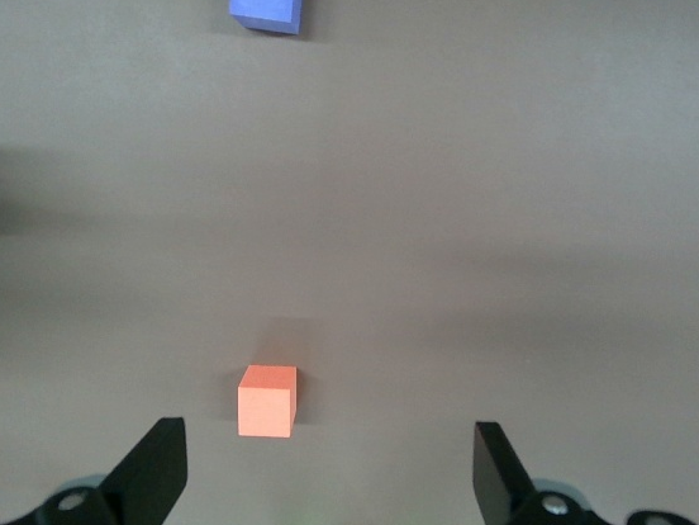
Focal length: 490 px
The image puts point [0, 168] at a depth of 564 millimetres.
The estimated depth of point [698, 52] from the camera is 517 millimetres.
Between point [110, 514] and point [90, 365], the one lying at greater depth is point [90, 365].
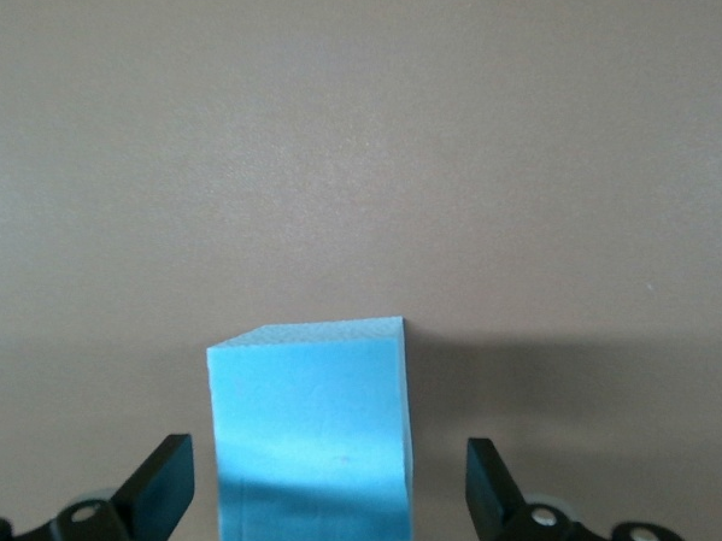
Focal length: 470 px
The image puts point [436, 363] at a depth of 191 millimetres.
The estimated depth of point [74, 258] from the camera is 208 millimetres.
Between point [493, 515] and point [546, 77], the one lying at greater depth is point [546, 77].
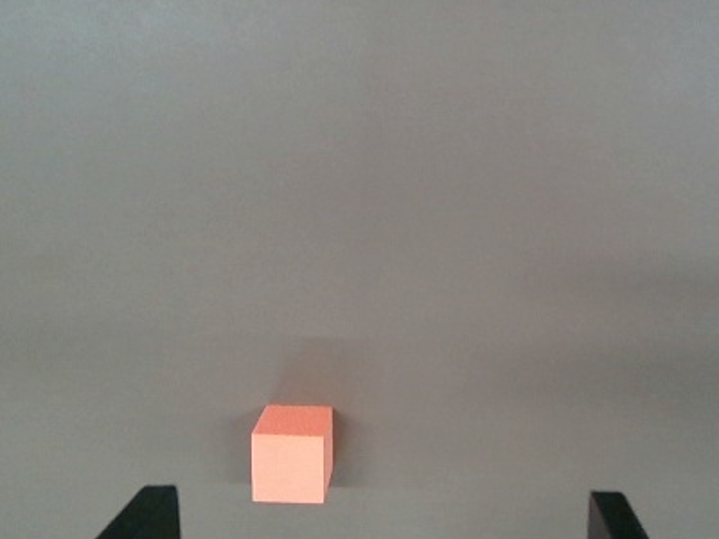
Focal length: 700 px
The image puts point [62, 130] at a depth of 599 millimetres.
The estimated depth of point [637, 214] from the camera is 574 millimetres.
